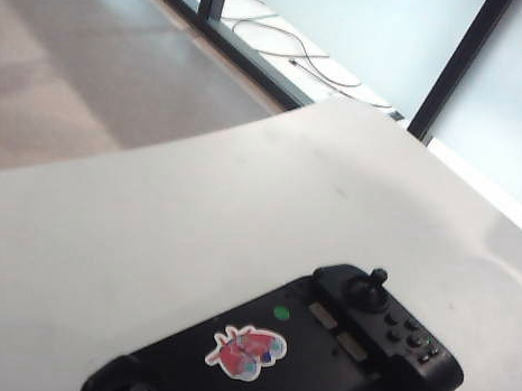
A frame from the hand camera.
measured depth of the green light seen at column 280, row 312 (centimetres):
31.8
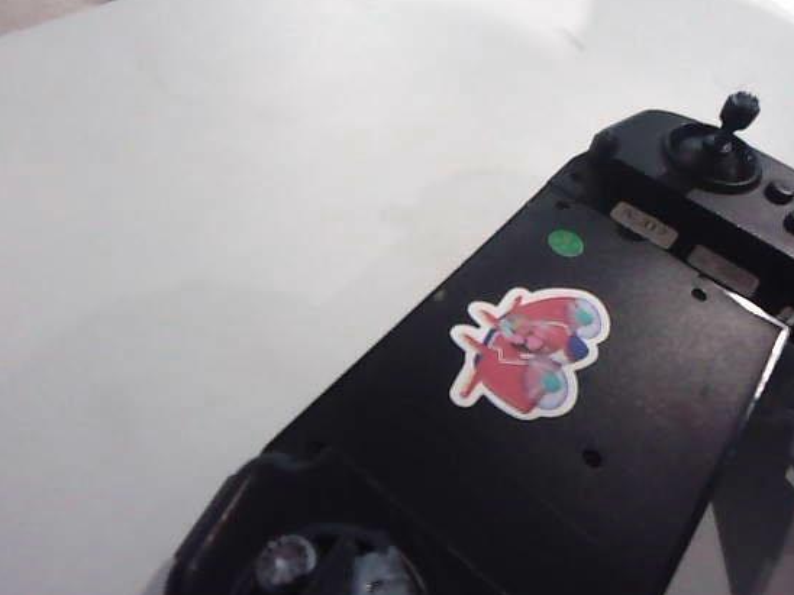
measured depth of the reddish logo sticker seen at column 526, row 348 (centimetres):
16.5
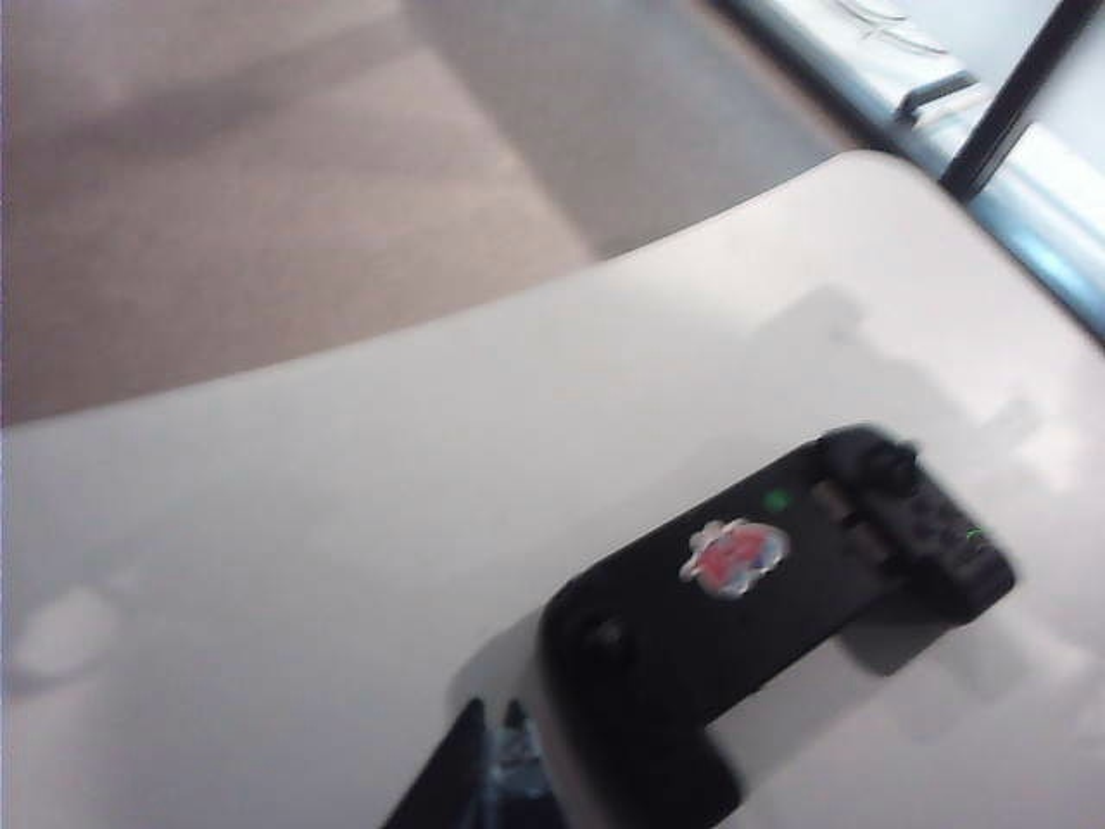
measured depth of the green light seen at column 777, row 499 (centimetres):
38.2
